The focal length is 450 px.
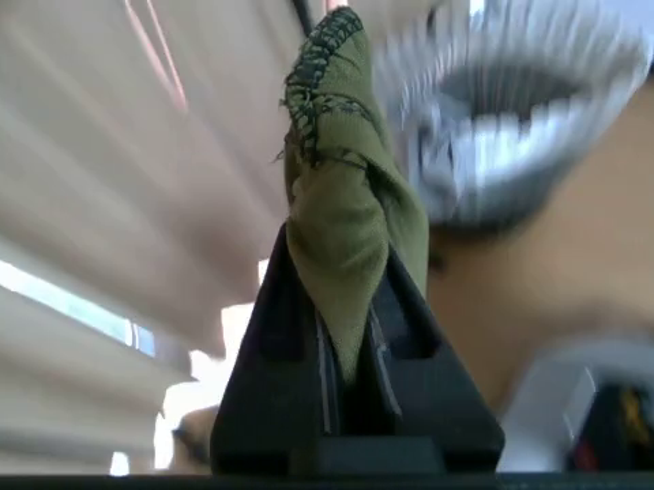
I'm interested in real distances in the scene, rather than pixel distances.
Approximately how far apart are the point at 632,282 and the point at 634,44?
0.54 metres

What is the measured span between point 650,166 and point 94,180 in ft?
4.47

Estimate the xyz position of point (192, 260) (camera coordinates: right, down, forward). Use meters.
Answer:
(-0.301, 0.035, 0.972)

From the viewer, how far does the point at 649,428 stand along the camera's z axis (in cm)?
74.6

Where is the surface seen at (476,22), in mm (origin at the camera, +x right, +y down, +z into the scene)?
(352, -530, 1077)

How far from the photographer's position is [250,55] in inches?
33.47

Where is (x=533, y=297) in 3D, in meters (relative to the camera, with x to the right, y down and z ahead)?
(0.511, 0.131, 1.137)

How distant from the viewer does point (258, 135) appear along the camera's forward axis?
96.6cm

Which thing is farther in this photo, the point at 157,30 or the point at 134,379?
the point at 134,379

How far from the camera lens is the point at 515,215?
112.6 centimetres

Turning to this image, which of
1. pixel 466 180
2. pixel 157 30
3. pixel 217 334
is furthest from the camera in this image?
pixel 217 334

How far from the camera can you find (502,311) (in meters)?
1.14

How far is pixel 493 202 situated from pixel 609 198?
435 millimetres

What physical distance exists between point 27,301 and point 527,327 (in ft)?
3.49

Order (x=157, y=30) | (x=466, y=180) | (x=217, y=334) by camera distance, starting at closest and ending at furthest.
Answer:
(x=157, y=30) → (x=466, y=180) → (x=217, y=334)

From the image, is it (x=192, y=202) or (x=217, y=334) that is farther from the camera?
(x=217, y=334)

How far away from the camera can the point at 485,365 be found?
1.08m

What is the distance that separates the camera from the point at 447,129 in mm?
819

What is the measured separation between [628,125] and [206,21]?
3.944 ft

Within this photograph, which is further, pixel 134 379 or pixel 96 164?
pixel 134 379

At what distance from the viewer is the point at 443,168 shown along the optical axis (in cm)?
87.1

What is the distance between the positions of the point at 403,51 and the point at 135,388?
3.259ft

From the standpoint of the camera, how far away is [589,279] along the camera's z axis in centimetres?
113.2
